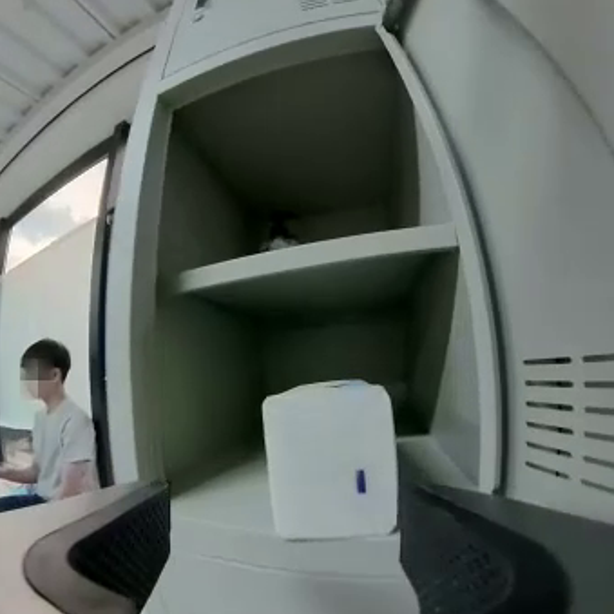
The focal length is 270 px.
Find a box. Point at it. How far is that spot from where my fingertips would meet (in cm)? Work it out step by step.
Where the fingertips would meet: pixel (264, 473), depth ≈ 10.7 cm
Box: pixel (332, 462), depth ≈ 15.1 cm
Forward = object depth − fingertip depth = 15.1 − 10.7 = 4.4 cm
Right of the fingertips ≈ 3.6 cm
Down from the fingertips ≈ 1.6 cm
Straight-line distance = √(forward² + right² + down²) = √(4.4² + 3.6² + 1.6²) = 5.9 cm
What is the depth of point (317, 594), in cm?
13.9
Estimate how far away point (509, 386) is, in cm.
12.3
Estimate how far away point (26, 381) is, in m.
0.93
